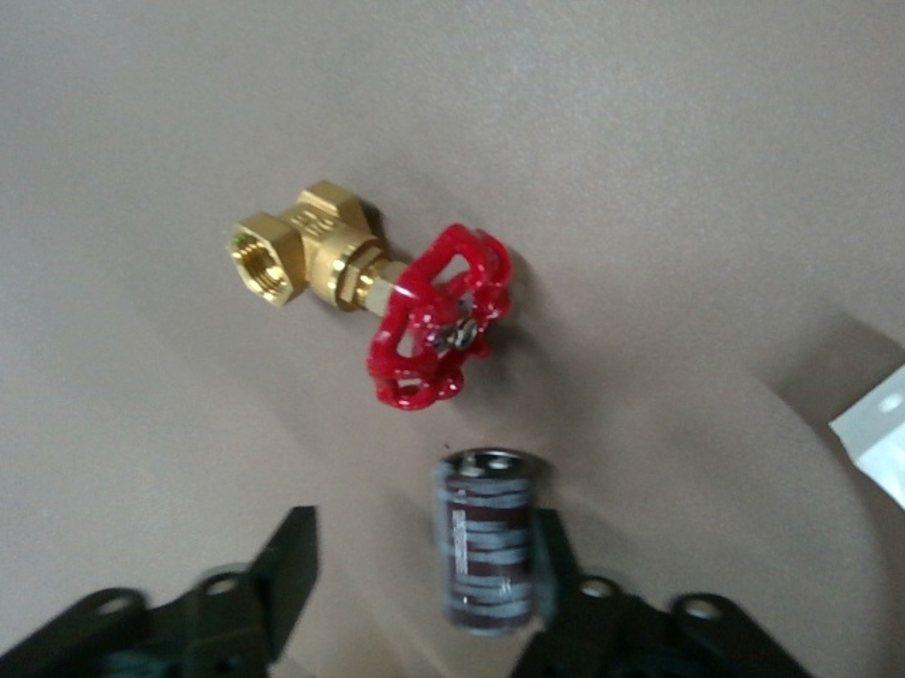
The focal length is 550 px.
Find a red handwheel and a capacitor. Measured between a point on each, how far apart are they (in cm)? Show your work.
Red handwheel: at (402, 310), depth ≈ 13.2 cm
Capacitor: at (488, 558), depth ≈ 14.9 cm
Offset in the image plane ≈ 7.0 cm
Depth offset = 14.9 - 13.2 = 1.7 cm
Straight-line distance = sqrt(offset in the image plane^2 + depth offset^2) = sqrt(7.0^2 + 1.7^2) = 7.2 cm
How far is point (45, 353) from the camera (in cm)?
24.1
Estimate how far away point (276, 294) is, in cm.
15.4
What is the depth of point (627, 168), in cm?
14.7
